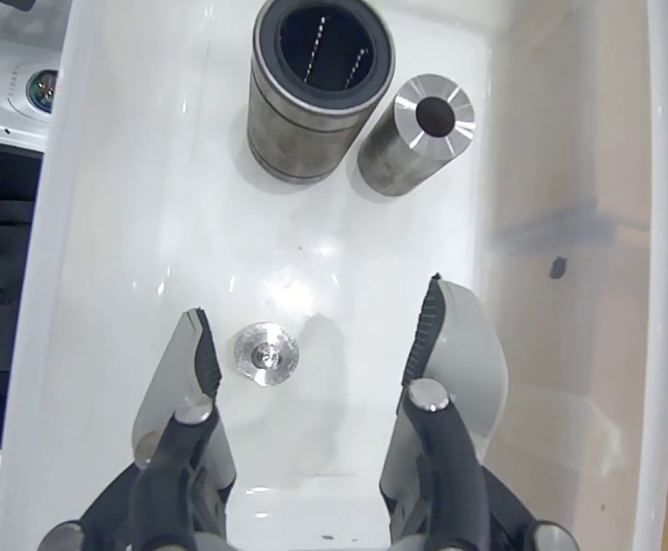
nearest to cam (the tray at (63, 219)|the small metal disc at (266, 353))	the tray
the surface at (379, 426) camera distance	0.205m
the surface at (194, 86) camera depth	0.201m
distance the tray at (63, 219) to the small metal disc at (266, 353)	0.107m
farthest of the surface at (508, 323) and the surface at (29, 518)	the surface at (508, 323)
